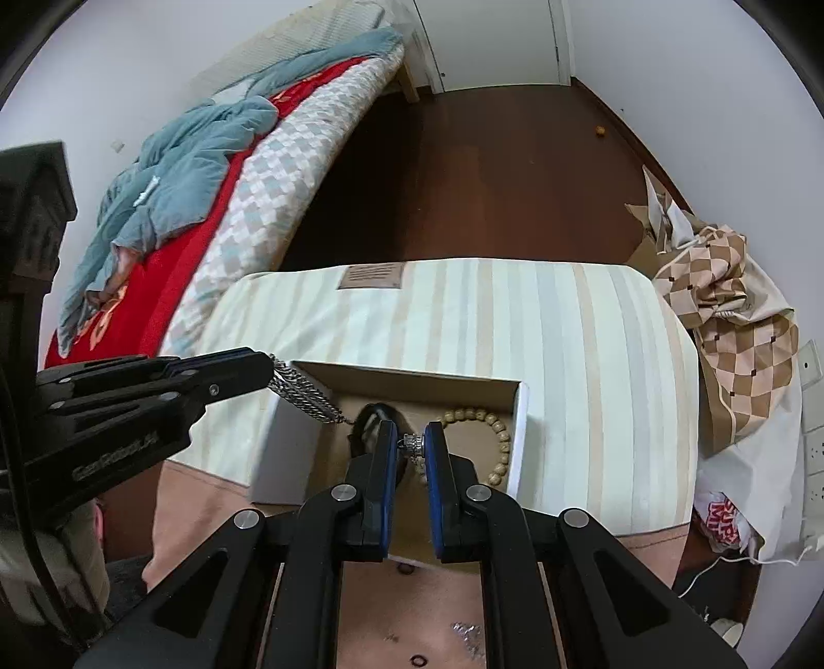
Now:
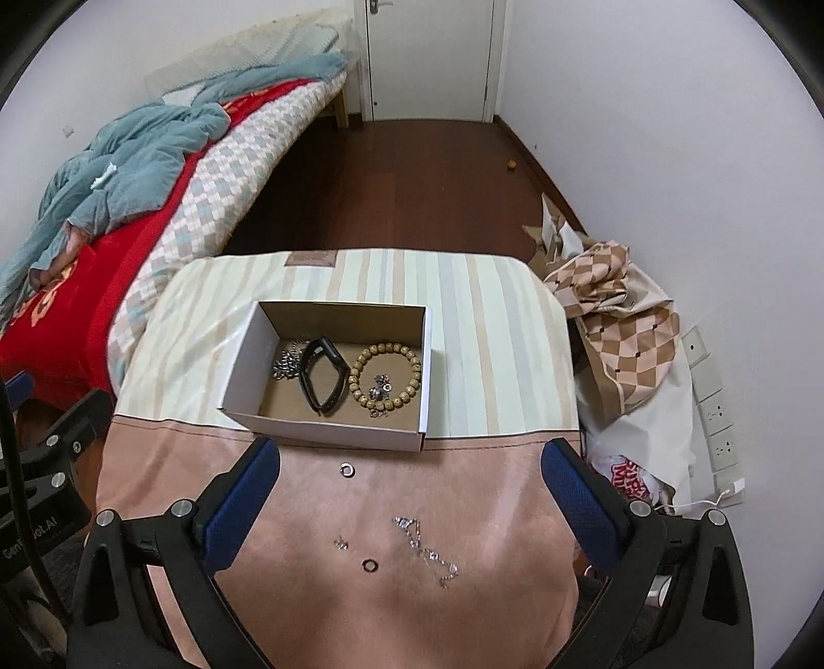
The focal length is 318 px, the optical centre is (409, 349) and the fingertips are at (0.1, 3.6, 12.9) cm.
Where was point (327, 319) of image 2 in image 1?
[385, 383]
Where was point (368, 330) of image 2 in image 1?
[443, 394]
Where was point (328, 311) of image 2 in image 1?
[390, 377]
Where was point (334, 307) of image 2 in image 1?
[397, 376]
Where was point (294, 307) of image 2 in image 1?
[345, 371]
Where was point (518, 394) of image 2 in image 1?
[631, 474]
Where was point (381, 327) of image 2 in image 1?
[460, 393]
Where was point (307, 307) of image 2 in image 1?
[362, 372]
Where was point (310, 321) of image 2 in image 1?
[363, 382]
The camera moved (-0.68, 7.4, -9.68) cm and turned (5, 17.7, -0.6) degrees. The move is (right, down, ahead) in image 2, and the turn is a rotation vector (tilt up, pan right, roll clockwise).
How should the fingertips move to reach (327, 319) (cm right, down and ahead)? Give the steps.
Same point in image 1: (385, 383)
Lens distortion: small
With the camera's turn undone = (385, 383) rotated by (-5, -17.7, 0.6) degrees = (279, 415)
Disparity in y = 415 - 319 = 96 px
Pixels from centre = 415 - 349 = 66 px
Depth = (focal length * move down - pixels from centre * move ahead) / disparity = (318 * 7.4 - 66 * (-9.68)) / 96 = (2353.2 - (-638.88)) / 96 = 2992.08 / 96 = 31.2 cm
Right of the camera ~ -8.2 cm
Down from the camera ~ -3.1 cm
From the fingertips = (right, down, depth) - fingertips = (-8.2, -3.1, 31.2) - (0.1, 3.6, 12.9) = (-8.3, -6.7, 18.3) cm
Between the fingers? no
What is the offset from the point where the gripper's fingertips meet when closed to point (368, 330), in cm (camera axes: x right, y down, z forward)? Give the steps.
Same point in image 1: (443, 394)
Lens distortion: small
With the camera's turn undone = (443, 394) rotated by (-5, -17.7, 0.6) degrees = (343, 424)
Disparity in y = 424 - 330 = 94 px
Pixels from centre = 424 - 349 = 75 px
Depth = (focal length * move down - pixels from centre * move ahead) / disparity = (318 * 7.4 - 75 * (-9.68)) / 94 = (2353.2 - (-726)) / 94 = 3079.2 / 94 = 32.8 cm
Right of the camera = (x - centre x) * depth / focal length = (368 - 409) * 32.8 / 318 = -4.2 cm
Down from the camera = (y - centre y) * depth / focal length = (330 - 349) * 32.8 / 318 = -2.0 cm
From the fingertips = (right, down, depth) - fingertips = (-4.2, -2.0, 32.8) - (0.1, 3.6, 12.9) = (-4.3, -5.6, 19.9) cm
Between the fingers? no
